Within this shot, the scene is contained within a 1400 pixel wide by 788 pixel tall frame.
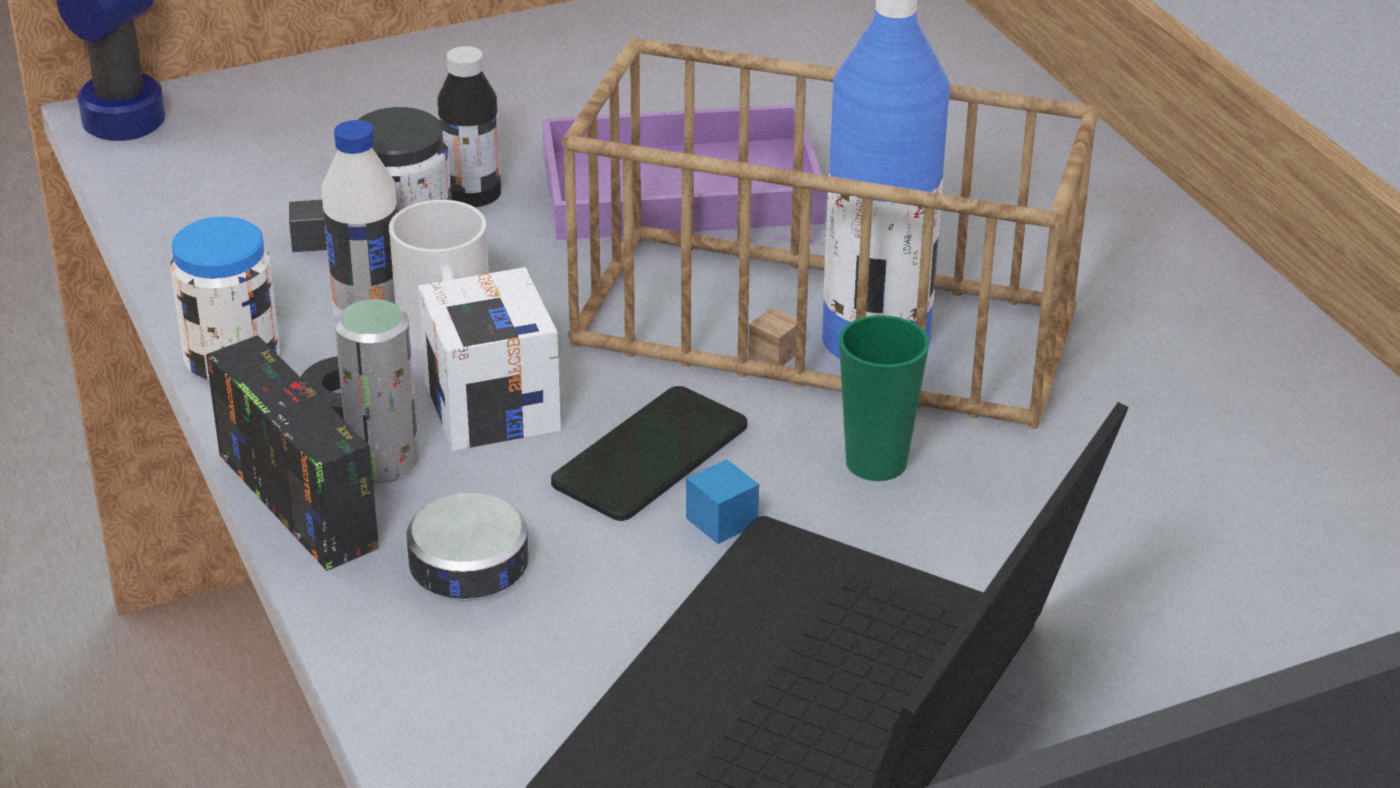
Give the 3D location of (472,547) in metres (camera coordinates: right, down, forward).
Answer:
(-0.159, 0.107, 1.710)

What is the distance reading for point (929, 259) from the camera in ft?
5.986

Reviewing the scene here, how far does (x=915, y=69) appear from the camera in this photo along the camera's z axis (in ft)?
5.934

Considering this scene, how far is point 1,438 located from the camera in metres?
2.893

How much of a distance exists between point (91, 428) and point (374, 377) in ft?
2.722

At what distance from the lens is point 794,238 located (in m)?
2.045

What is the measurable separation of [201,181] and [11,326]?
1.010 meters

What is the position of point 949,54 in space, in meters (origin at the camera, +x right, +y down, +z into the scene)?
(0.241, -0.328, 2.369)

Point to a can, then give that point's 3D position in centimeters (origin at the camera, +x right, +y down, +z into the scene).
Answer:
[379, 384], at (-23.1, -0.7, 176.7)

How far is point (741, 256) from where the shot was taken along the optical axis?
73.62 inches

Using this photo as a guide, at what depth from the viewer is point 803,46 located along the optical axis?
7.808ft

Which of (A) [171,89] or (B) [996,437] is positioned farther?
(A) [171,89]

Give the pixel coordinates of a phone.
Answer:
(648, 453)

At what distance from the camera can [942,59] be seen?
2.361 metres

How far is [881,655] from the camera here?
1.657m

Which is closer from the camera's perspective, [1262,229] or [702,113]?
[1262,229]

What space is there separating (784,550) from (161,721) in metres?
1.004

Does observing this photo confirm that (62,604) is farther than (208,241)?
Yes

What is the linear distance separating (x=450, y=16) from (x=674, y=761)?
1.054m
